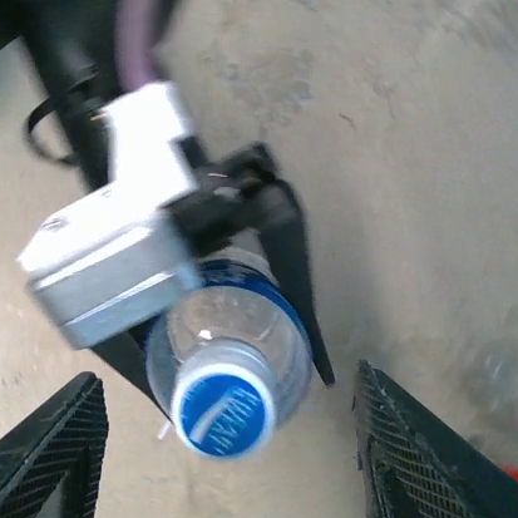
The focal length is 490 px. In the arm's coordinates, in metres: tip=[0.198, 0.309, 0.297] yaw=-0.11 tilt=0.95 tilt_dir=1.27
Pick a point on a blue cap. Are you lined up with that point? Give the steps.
Blue cap: pixel (221, 414)
Going straight down, the gripper lands at: (186, 414)
Error right in the picture: about 0.009 m
Error up in the picture: about 0.000 m
Picture right, in the arm's axes = (cos(yaw), sin(yaw)) = (cos(-0.11), sin(-0.11)) = (0.994, -0.110)
Picture up, in the arm's axes = (-sin(yaw), cos(yaw)) = (0.110, 0.994)
Move = error right * picture right + error up * picture up = 0.009 * (0.994, -0.110) + 0.000 * (0.110, 0.994) = (0.009, -0.001) m
New position = tip + move = (0.198, 0.309) + (0.009, -0.001) = (0.207, 0.308) m
Length of the move = sqrt(0.009^2 + (-0.001)^2) = 0.009 m
Lined up (within 0.02 m)? 0.009 < 0.02, so yes
